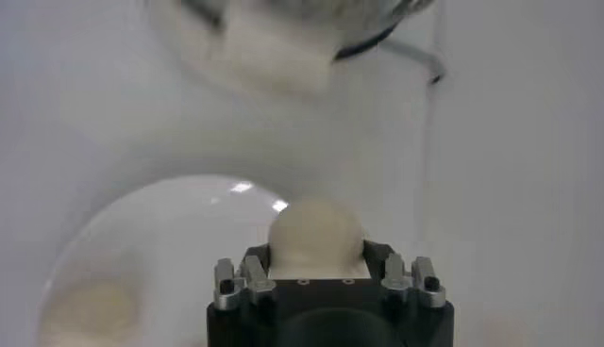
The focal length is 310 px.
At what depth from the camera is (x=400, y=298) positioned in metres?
0.151

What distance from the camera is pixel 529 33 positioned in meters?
0.625

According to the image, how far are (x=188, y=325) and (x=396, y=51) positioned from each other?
499mm

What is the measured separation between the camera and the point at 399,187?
1.630 feet

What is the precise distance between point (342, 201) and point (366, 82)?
18.8cm

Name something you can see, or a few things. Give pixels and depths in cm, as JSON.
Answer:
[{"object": "plate", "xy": [151, 236], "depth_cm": 35.4}, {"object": "held bun", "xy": [314, 236], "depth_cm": 22.6}]

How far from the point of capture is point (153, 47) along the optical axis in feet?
1.210

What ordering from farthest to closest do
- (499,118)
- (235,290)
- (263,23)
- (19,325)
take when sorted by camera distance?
(499,118), (19,325), (263,23), (235,290)

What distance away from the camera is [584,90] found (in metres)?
0.678

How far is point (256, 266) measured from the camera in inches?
7.09

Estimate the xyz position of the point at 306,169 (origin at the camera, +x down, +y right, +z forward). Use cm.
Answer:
(-1.4, 0.2, 43.8)

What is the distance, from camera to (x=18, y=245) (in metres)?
0.315

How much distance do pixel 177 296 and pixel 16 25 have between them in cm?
33.7

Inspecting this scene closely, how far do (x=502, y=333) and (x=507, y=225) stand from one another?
19.9cm

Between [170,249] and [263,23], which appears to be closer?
[263,23]

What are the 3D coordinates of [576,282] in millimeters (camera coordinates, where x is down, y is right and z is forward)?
(220, 580, 657)

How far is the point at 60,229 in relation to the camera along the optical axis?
1.080 ft
